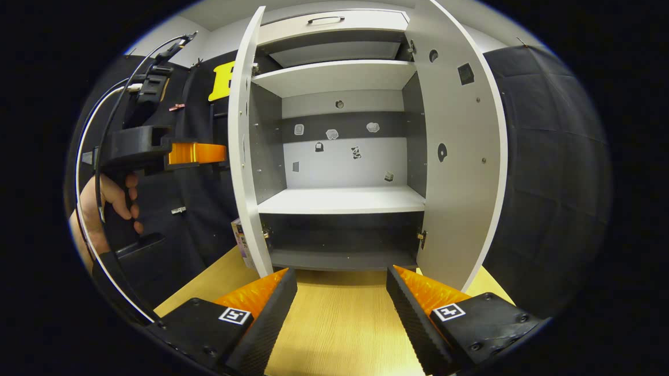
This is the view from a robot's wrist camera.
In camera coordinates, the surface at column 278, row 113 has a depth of 0.652 meters.
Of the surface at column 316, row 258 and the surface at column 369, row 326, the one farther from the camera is the surface at column 316, row 258.
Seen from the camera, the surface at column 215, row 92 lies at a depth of 0.722 meters.
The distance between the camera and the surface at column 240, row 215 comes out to 0.420 meters.
